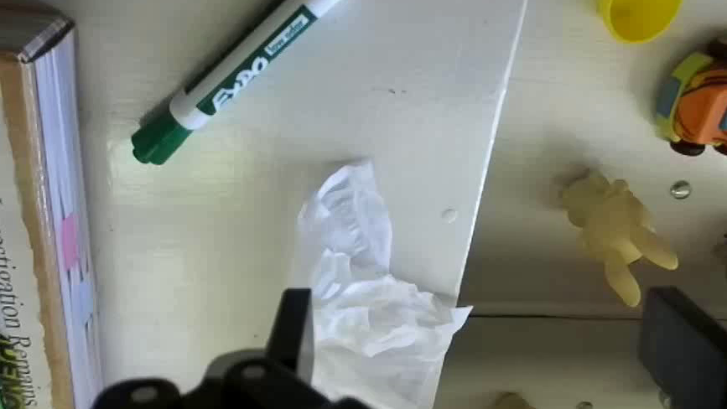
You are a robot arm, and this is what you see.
How far away from the viewer does point (599,227) sit? No need to be exact. 571 millimeters
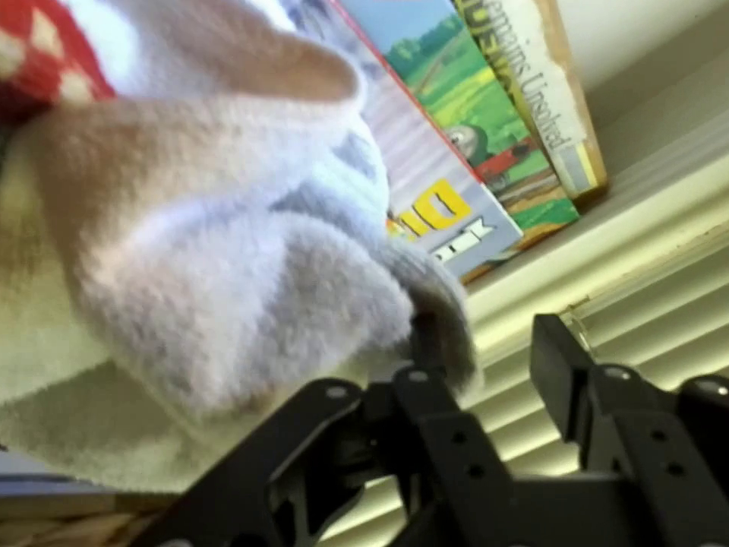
How far away from the viewer does point (607,282) sit? No need to be exact. 322 millimeters
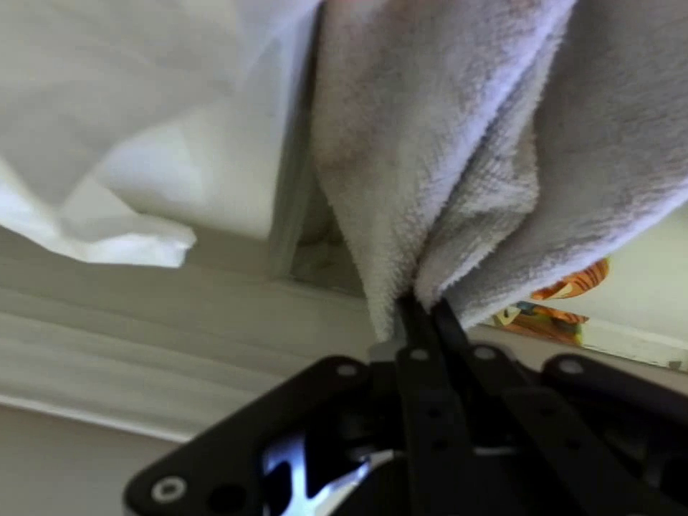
How far away from the viewer does point (116,441) sit? No need to be exact. 196 millimeters
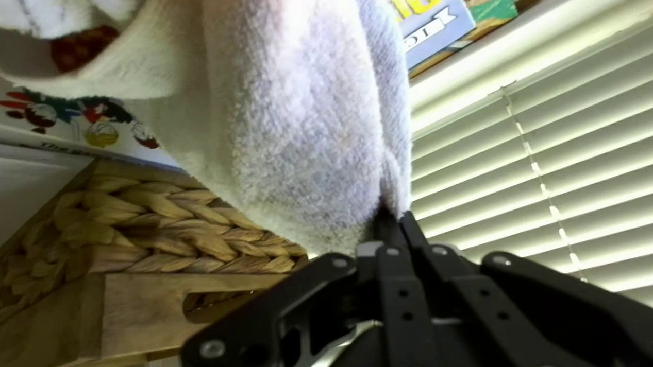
How far away from the viewer does point (26,344) sit? No need to be exact. 249 millimeters
